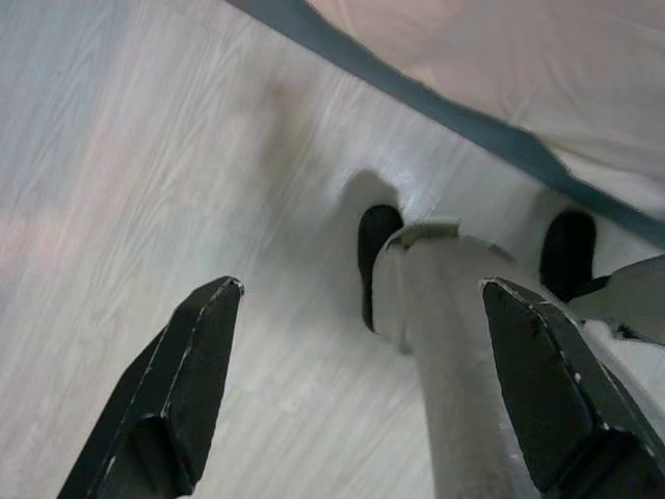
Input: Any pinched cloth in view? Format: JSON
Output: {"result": false}
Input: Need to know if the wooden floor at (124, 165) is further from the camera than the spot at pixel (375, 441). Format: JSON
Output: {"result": false}
